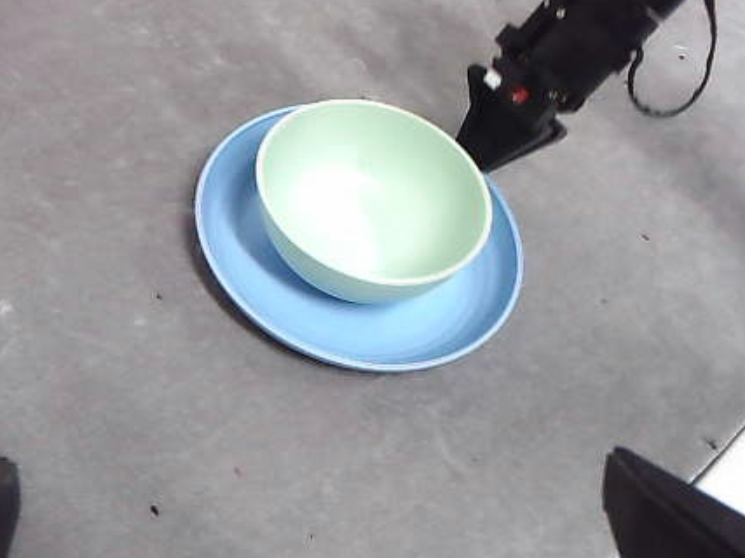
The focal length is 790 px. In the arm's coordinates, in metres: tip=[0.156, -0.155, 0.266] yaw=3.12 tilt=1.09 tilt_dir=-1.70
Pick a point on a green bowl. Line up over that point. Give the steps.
Green bowl: at (377, 204)
Where the gripper would land: below the image
Error right in the image: about 0.086 m
Error up in the image: about 0.322 m
Image right, in the arm's axes = (cos(yaw), sin(yaw)) = (cos(3.12), sin(3.12)) = (-1.000, 0.022)
Image up, in the arm's axes = (-sin(yaw), cos(yaw)) = (-0.022, -1.000)
Move = error right * image right + error up * image up = 0.086 * (-1.000, 0.022) + 0.322 * (-0.022, -1.000) = (-0.093, -0.320) m
Goal = tip + move = (0.156, -0.155) + (-0.093, -0.320) = (0.063, -0.475) m
Length of the move = sqrt((-0.093)^2 + (-0.320)^2) = 0.333 m
Already lined up (within 0.02 m)? 0.333 >= 0.02, so no
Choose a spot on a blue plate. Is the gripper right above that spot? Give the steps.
Blue plate: at (431, 328)
Where the gripper would land: below the image
Error right in the image: about 0.114 m
Error up in the image: about 0.227 m
Image right, in the arm's axes = (cos(yaw), sin(yaw)) = (cos(3.12), sin(3.12)) = (-1.000, 0.022)
Image up, in the arm's axes = (-sin(yaw), cos(yaw)) = (-0.022, -1.000)
Move = error right * image right + error up * image up = 0.114 * (-1.000, 0.022) + 0.227 * (-0.022, -1.000) = (-0.119, -0.224) m
Goal = tip + move = (0.156, -0.155) + (-0.119, -0.224) = (0.037, -0.379) m
Length of the move = sqrt((-0.119)^2 + (-0.224)^2) = 0.254 m
Lined up (within 0.02 m)? 0.254 >= 0.02, so no
